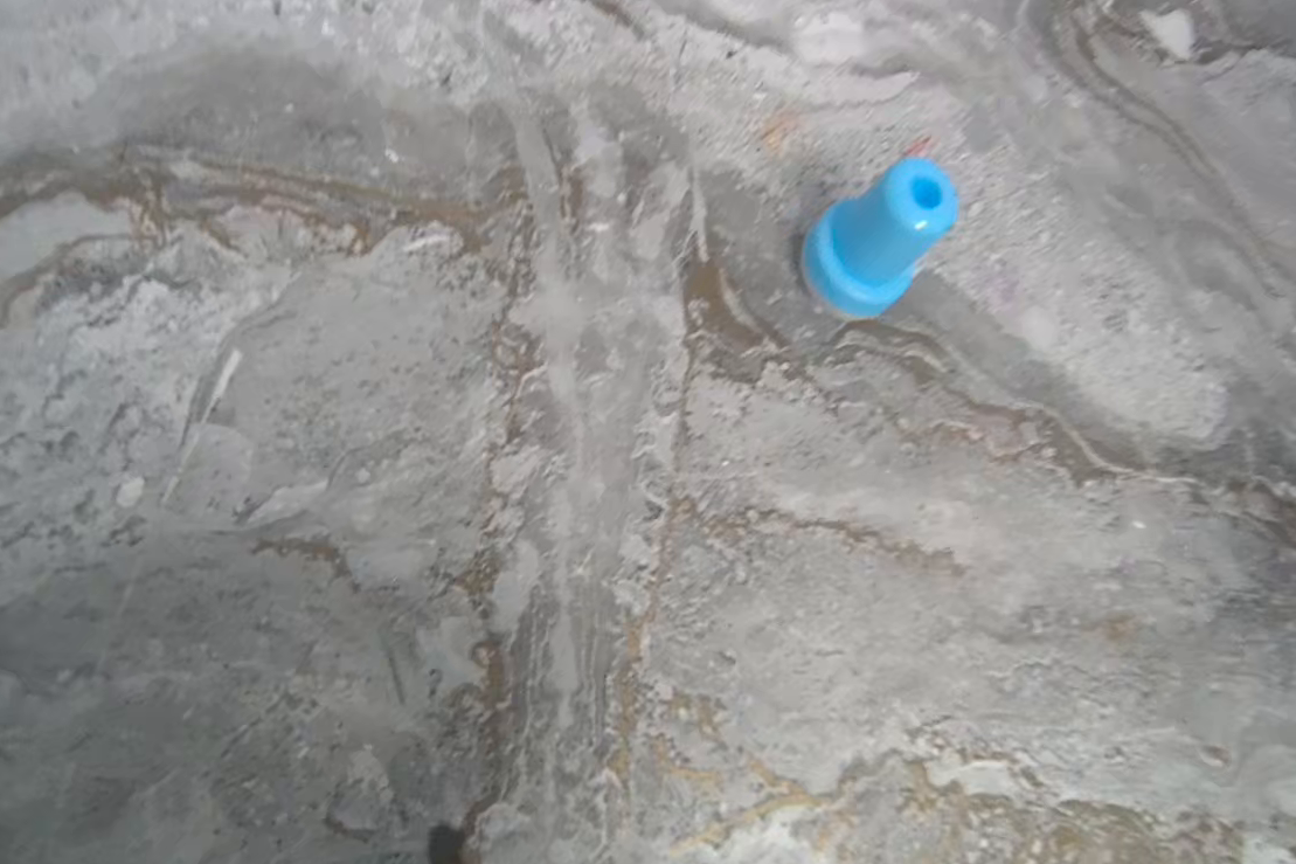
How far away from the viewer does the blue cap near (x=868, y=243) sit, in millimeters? ~167 mm
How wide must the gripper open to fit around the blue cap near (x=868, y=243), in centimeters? ~2.0 cm
